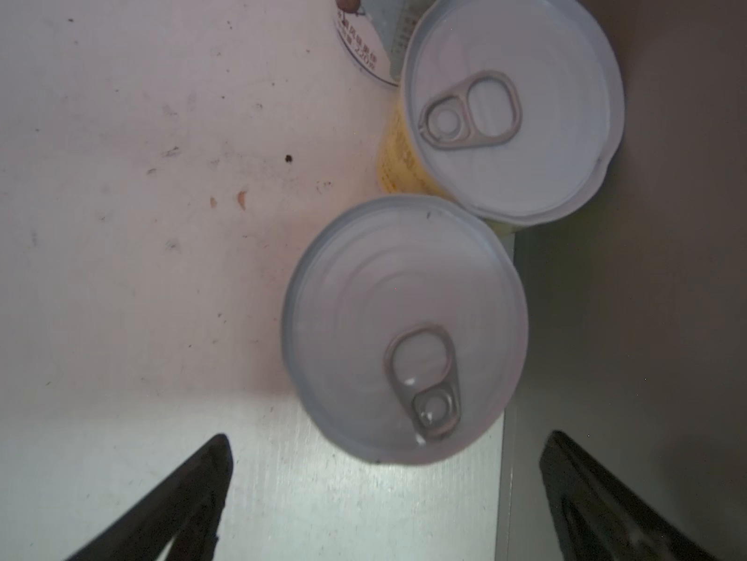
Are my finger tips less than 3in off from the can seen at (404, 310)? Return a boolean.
True
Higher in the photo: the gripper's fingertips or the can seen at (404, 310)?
The can seen at (404, 310)
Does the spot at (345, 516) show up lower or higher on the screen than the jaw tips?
Lower
